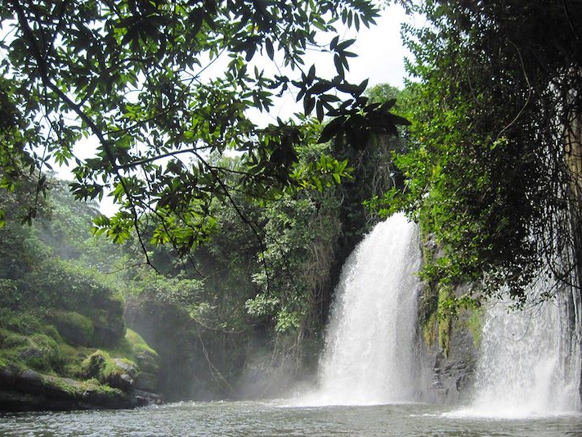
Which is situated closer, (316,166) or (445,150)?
(316,166)

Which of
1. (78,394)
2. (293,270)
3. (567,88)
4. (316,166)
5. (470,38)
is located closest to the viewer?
(316,166)

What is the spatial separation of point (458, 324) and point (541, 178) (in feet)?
21.6

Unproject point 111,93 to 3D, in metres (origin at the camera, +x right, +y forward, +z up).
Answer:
(-1.30, 4.04, 0.90)

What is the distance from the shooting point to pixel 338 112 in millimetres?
2295

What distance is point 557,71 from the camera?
18.7 feet

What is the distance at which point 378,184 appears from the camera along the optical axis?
55.5 ft

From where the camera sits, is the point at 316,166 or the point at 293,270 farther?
the point at 293,270

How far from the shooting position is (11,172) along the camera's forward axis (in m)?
3.61

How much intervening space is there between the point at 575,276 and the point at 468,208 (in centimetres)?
144

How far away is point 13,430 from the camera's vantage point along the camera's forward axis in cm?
913

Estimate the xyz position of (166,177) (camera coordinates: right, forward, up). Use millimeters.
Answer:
(-728, 3259, 236)

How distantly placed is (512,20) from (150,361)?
15175 millimetres

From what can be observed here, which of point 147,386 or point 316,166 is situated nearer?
point 316,166

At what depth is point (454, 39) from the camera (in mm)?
6503

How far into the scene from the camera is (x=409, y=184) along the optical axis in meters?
7.97

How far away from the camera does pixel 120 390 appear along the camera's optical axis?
1414 centimetres

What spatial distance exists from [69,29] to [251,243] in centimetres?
1529

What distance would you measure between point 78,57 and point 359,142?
2.26 m

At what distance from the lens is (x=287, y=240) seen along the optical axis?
52.9 ft

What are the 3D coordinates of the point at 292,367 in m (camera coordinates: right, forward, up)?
(0.04, 16.83, -4.48)

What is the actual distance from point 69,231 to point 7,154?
24996mm

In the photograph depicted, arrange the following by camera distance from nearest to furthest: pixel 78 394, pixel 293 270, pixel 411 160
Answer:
1. pixel 411 160
2. pixel 78 394
3. pixel 293 270
